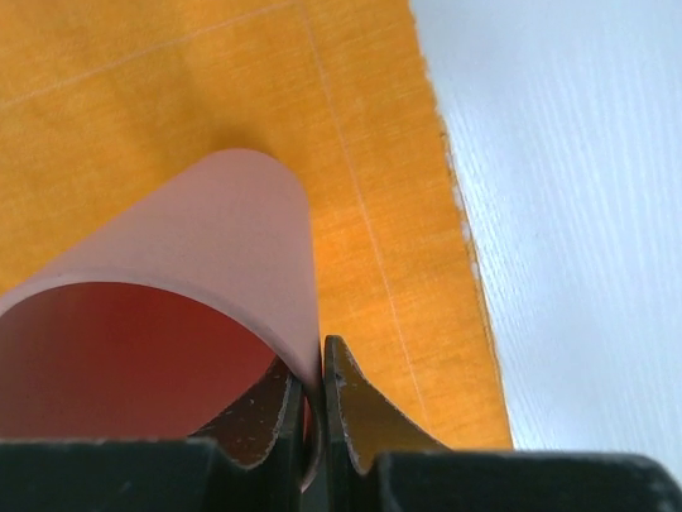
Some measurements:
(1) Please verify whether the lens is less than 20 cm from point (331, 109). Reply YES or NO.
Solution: NO.
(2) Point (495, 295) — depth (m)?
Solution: 0.28 m.
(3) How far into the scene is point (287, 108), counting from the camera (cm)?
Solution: 24 cm.
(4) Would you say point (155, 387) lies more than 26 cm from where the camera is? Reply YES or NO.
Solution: NO.
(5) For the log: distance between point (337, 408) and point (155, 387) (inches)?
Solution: 4 in.
